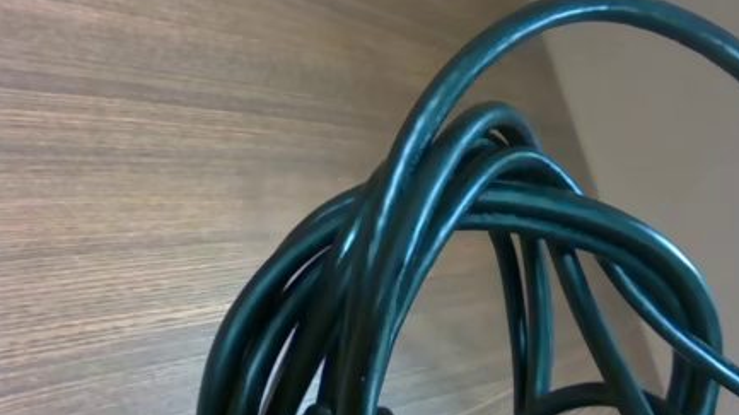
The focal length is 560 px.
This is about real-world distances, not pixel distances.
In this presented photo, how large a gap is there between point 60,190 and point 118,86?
0.08 metres

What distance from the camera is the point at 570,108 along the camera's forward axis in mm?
833

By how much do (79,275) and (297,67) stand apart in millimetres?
255

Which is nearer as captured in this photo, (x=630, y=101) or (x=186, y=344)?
(x=186, y=344)

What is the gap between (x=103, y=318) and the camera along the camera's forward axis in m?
0.30

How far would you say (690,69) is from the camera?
72.4cm

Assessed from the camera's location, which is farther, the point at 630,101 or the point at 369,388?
the point at 630,101

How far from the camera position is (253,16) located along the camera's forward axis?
1.511ft

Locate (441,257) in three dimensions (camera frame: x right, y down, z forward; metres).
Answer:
(0.067, 0.047, 0.520)

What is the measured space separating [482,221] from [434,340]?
388 mm

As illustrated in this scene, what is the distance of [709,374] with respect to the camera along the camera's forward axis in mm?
124

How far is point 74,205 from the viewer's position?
1.031ft

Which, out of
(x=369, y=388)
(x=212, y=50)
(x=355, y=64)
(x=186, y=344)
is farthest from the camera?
(x=355, y=64)

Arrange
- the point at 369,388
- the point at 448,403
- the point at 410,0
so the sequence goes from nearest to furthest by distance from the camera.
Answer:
the point at 369,388
the point at 448,403
the point at 410,0

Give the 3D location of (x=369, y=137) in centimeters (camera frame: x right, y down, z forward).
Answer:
(0.0, -6.3, 50.9)

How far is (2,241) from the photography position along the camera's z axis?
283 millimetres

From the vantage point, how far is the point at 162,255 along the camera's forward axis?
1.115ft

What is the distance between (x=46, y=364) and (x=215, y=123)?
0.643 feet

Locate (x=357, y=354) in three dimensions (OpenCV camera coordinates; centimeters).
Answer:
(-0.2, 2.3, 8.5)

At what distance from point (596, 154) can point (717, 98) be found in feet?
0.53

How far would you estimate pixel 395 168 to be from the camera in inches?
3.82

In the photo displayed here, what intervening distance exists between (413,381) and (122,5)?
1.161 ft

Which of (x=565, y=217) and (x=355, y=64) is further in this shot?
(x=355, y=64)
